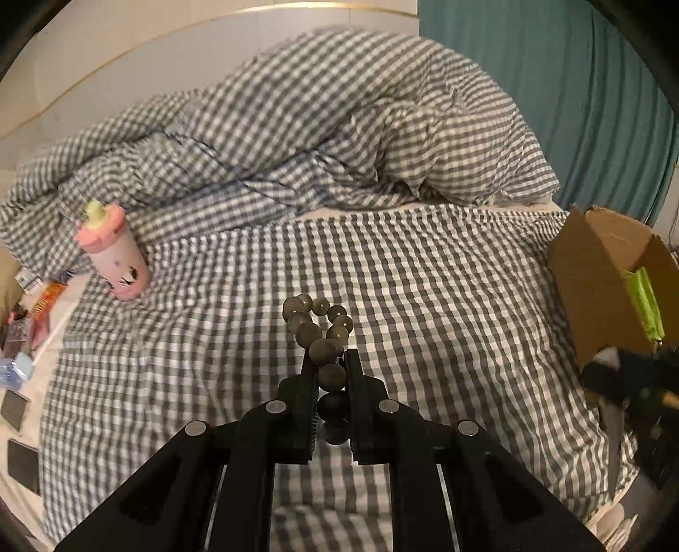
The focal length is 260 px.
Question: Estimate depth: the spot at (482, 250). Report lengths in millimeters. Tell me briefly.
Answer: About 361 millimeters from the camera.

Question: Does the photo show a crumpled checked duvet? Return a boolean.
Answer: true

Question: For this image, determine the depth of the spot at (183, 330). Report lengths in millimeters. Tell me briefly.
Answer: It's roughly 274 millimeters from the lens.

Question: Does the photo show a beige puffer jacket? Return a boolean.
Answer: false

